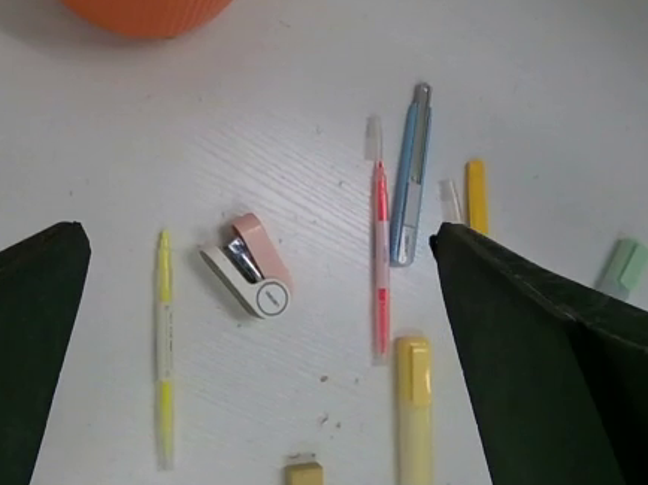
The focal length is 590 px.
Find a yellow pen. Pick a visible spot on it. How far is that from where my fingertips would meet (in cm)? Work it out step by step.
Where the fingertips would meet: at (260, 233), depth ≈ 14.9 cm
Yellow pen: at (164, 273), depth ≈ 37.4 cm
Ahead = object depth − fingertip depth = 37.4 − 14.9 = 22.5 cm
Right of the fingertips ≈ -7.0 cm
Down from the fingertips ≈ 5.1 cm
Straight-line distance = √(ahead² + right² + down²) = √(22.5² + (-7.0)² + 5.1²) = 24.1 cm
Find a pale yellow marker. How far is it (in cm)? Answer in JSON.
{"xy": [477, 167], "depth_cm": 45.7}
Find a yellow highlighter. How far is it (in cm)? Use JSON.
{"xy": [414, 354], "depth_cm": 40.7}
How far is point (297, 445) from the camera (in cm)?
38.6
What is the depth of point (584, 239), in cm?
48.4
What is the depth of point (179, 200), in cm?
38.6
